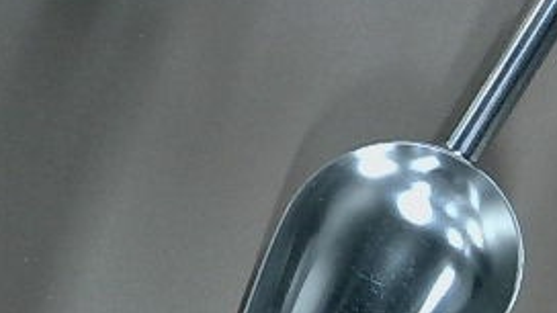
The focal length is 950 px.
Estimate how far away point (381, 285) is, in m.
0.386
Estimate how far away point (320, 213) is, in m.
0.378
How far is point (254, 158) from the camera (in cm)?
40.7
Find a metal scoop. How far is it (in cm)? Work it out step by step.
Location: (388, 279)
Opposite edges: (361, 148), (519, 279)
Apparent size = √((519 - 361)² + (279 - 148)²) = 205 px
Physical size ≈ 8.1 cm
Depth = focal length · physical size / apparent size = 950 · 8.1 / 205 = 37.5 cm
